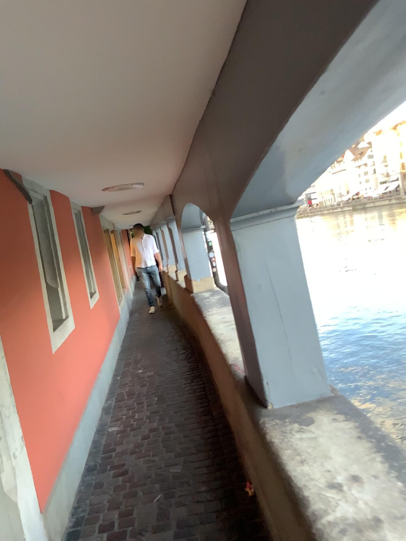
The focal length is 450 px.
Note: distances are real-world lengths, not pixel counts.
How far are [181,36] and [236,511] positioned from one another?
2218mm

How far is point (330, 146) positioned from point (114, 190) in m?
3.29

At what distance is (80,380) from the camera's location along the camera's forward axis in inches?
142

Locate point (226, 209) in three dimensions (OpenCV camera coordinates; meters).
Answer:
(0.10, -0.23, 1.88)

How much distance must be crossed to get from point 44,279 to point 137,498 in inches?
60.8

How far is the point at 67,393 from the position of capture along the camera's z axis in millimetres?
3094

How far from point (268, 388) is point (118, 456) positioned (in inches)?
65.0

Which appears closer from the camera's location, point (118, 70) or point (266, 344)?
point (118, 70)

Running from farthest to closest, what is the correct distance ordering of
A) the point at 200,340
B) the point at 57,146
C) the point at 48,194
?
the point at 200,340 → the point at 48,194 → the point at 57,146

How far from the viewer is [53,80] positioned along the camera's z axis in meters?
1.29

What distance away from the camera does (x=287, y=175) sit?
1451mm

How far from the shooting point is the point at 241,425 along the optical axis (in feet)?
7.89

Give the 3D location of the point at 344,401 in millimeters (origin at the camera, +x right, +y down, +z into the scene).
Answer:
(614, 589, 1929)

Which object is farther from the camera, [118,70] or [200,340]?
[200,340]

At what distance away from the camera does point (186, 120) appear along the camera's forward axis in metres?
1.98

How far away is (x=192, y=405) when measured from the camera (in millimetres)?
3875

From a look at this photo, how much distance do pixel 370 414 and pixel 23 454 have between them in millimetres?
1511

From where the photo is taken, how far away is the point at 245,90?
119 centimetres

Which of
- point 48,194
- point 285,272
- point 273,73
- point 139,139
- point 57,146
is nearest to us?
point 273,73

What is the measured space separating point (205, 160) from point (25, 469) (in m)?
1.62

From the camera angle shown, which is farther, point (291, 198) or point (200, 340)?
point (200, 340)

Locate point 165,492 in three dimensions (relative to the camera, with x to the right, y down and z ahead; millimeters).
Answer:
(-217, 1332, 2621)

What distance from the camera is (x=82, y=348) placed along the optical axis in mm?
3869
